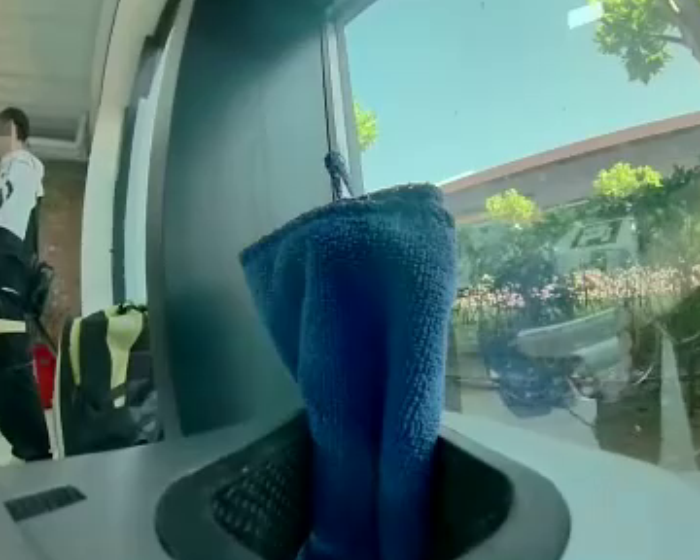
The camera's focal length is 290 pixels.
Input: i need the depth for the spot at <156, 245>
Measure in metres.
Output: 0.127
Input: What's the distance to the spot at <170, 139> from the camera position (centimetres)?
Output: 12.9
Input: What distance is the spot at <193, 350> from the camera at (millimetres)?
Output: 131
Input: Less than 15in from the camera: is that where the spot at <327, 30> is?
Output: yep
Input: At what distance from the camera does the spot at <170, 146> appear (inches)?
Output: 5.1
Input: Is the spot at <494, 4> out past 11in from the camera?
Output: nope
